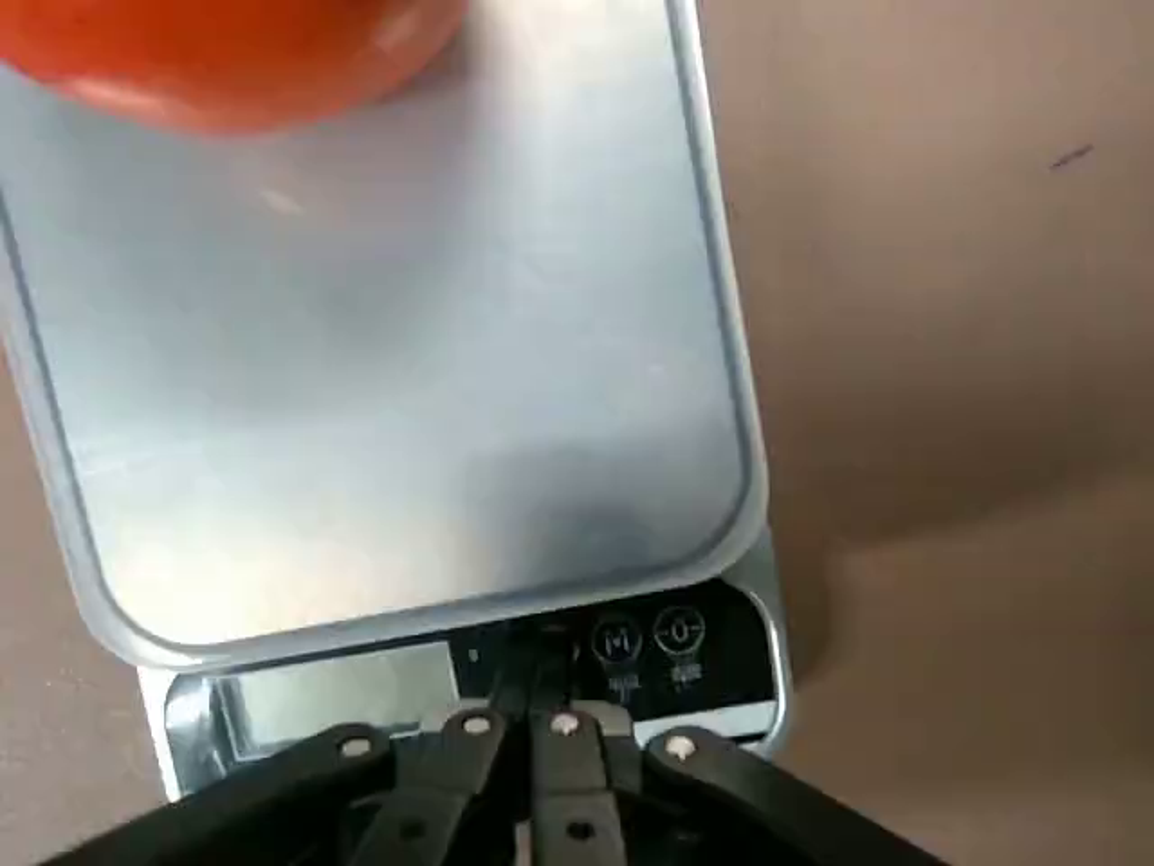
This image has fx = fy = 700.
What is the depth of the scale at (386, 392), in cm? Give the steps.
Physical size ≈ 14.4 cm
Opposite edges: (40, 465), (747, 357)
Size in pixels = √((747 - 40)² + (465 - 357)²) = 715 px
Depth = focal length × physical size / size in pixels = 700 × 14.4 / 715 = 14.1 cm
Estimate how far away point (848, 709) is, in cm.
18.4
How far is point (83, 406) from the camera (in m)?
0.139
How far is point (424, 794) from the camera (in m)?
0.085
